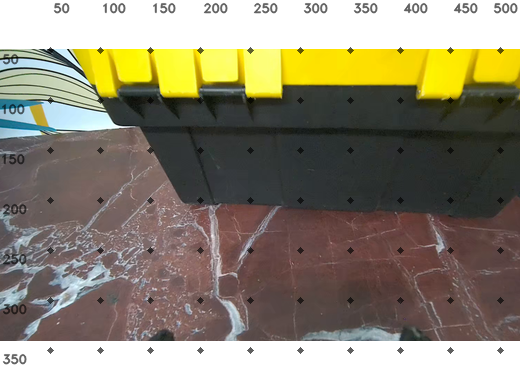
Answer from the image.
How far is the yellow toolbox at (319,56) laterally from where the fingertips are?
Right: 1.7 cm.
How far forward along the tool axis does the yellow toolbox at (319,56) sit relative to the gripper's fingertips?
9.3 cm.
